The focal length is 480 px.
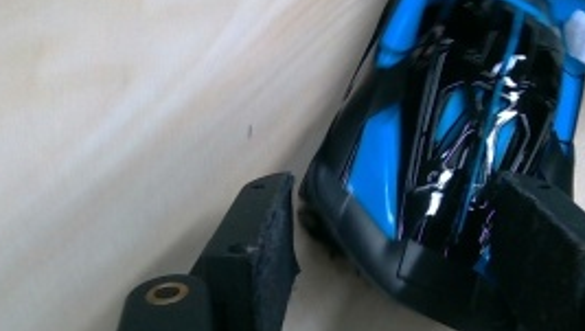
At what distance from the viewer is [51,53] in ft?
0.445

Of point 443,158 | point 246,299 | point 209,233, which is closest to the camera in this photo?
point 246,299

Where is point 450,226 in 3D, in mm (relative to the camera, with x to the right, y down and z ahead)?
(30, 12, 87)

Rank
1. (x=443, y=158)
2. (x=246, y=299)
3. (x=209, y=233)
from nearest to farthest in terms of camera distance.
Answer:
(x=246, y=299)
(x=443, y=158)
(x=209, y=233)

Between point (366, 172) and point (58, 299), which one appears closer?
point (366, 172)

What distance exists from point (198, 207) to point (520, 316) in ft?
0.262

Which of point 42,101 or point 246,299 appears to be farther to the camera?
point 42,101

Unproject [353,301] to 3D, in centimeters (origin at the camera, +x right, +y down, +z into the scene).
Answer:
(1.6, 3.5, 12.1)

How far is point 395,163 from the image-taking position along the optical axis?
0.299 feet

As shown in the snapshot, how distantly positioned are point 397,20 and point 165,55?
0.067 meters

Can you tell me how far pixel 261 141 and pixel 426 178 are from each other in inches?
2.25

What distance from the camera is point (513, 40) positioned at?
10.2cm

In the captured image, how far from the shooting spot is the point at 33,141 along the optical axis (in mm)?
125

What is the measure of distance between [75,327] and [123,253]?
1.8 centimetres

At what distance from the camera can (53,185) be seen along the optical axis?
121 millimetres

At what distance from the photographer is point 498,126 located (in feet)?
0.311

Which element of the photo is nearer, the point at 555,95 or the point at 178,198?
the point at 555,95

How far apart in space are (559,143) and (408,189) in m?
0.044

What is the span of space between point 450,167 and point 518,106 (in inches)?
0.88

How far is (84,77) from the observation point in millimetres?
134

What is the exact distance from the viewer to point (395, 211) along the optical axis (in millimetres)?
87

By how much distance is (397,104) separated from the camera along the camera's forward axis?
97 millimetres

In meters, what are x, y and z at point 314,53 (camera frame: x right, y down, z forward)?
(0.007, -0.035, 0.151)
